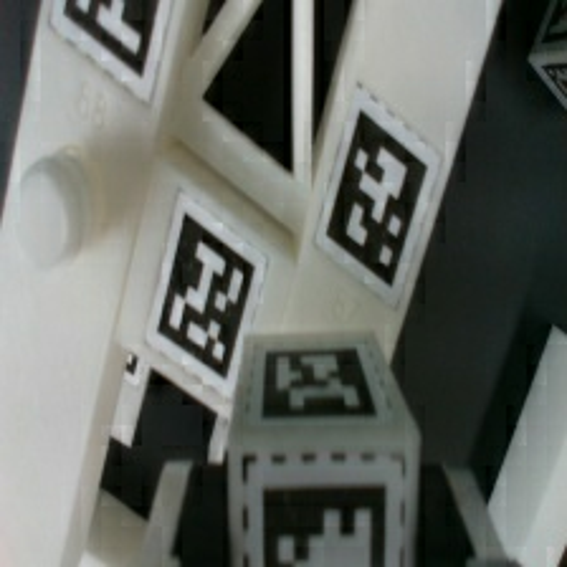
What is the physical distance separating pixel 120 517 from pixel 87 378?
127 millimetres

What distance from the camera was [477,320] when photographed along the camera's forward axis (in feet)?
0.714

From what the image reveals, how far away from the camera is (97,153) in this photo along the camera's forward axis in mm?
99

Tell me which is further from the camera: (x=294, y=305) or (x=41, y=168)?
(x=294, y=305)

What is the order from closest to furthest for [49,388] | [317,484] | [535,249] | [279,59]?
[317,484] → [49,388] → [279,59] → [535,249]

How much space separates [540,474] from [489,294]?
0.057 metres

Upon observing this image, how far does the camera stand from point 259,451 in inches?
2.47

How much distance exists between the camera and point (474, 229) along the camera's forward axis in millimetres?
210

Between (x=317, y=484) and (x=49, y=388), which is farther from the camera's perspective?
(x=49, y=388)

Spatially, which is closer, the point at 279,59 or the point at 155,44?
the point at 155,44

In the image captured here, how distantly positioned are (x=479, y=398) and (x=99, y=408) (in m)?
0.196

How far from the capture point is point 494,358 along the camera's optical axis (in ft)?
0.726

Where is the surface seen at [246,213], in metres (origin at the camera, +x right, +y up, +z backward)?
(-0.011, 0.010, -0.107)

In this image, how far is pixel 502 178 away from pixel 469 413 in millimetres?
75

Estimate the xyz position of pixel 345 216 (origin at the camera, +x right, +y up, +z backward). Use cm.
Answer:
(1.5, 0.9, -10.5)

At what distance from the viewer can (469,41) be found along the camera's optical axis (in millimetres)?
100

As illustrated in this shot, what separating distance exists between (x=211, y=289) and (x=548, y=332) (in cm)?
20.0

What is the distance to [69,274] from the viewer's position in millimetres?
102

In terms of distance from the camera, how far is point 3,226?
0.326 feet

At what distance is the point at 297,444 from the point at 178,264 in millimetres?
54

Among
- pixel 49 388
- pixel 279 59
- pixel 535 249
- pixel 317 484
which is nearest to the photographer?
pixel 317 484

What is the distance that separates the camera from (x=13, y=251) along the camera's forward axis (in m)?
0.100

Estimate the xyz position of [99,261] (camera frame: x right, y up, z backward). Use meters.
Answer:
(-0.048, 0.002, -0.102)
